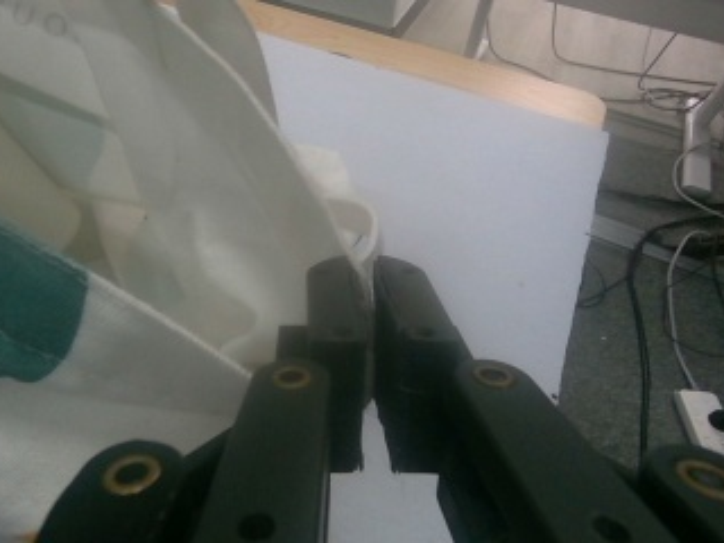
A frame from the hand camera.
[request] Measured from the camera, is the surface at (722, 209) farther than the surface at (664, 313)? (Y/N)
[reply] Y
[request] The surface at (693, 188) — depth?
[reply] In this image, the depth of the surface at (693, 188) is roughly 1.402 m.
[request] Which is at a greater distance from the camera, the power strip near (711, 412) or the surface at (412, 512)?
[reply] Comparing how far the power strip near (711, 412) and the surface at (412, 512) are from the camera, the farther is the power strip near (711, 412).
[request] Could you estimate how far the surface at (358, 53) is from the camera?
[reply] The depth at the surface at (358, 53) is 0.490 m.
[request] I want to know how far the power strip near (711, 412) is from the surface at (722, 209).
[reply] The actual distance between the power strip near (711, 412) and the surface at (722, 209) is close to 0.656 m.
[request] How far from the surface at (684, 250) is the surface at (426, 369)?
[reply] The segment joining the surface at (426, 369) and the surface at (684, 250) has a length of 1.411 m.
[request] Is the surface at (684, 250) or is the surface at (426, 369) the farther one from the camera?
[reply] Of the surface at (684, 250) and the surface at (426, 369), the one sitting further away is the surface at (684, 250).
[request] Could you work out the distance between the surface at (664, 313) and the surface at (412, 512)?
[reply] The surface at (664, 313) and the surface at (412, 512) are 1.143 m apart.
